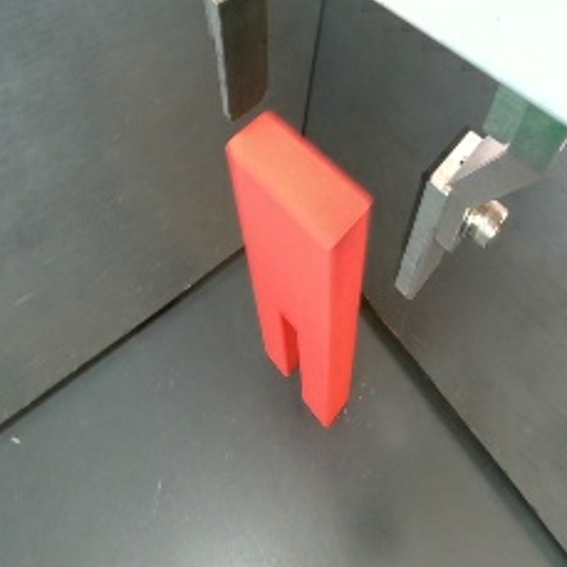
Prompt: Camera-to-block range? No need to be exact.
Response: roughly 6 inches

Prompt: Please estimate the real-world length of the block, taking its longest visible dimension. No need to be exact.
Response: roughly 6 inches

